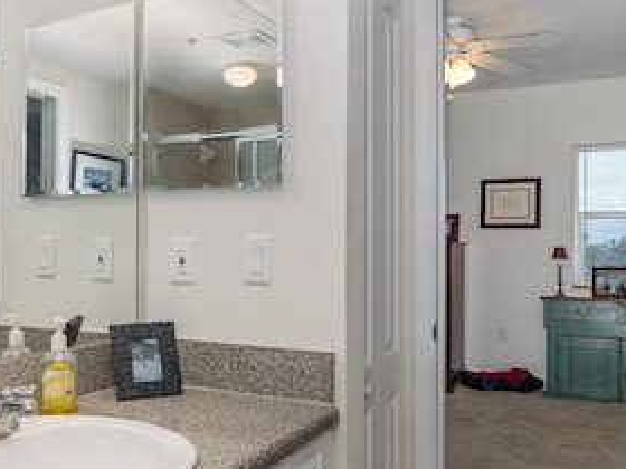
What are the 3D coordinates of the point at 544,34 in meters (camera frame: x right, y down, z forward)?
(1.39, -1.23, 4.45)

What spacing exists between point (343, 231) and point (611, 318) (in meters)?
4.46

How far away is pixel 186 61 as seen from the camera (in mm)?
1783

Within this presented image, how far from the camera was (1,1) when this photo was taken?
1.45 metres

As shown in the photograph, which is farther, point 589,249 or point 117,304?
point 589,249

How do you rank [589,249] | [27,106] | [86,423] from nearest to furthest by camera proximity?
[86,423]
[27,106]
[589,249]

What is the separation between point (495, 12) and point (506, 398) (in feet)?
9.85

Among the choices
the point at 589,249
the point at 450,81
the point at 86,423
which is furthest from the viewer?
the point at 589,249

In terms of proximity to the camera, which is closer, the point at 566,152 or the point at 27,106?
the point at 27,106

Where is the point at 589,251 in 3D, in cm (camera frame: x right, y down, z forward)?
(219, 15, 585)

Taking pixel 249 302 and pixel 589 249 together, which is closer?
pixel 249 302

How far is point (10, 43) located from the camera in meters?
1.49

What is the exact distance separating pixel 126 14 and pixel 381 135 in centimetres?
79

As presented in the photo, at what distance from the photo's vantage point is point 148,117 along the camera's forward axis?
1822 mm

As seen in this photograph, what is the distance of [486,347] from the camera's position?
6095 millimetres

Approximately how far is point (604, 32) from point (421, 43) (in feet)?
9.01

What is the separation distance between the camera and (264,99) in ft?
5.57

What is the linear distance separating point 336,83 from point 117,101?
0.61 metres

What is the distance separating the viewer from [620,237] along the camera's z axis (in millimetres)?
5777

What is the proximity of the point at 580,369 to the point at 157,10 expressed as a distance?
15.7 feet

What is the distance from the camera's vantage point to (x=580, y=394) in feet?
18.2

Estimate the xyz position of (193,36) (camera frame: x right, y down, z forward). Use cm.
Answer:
(-32, -52, 177)

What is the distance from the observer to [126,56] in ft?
5.96
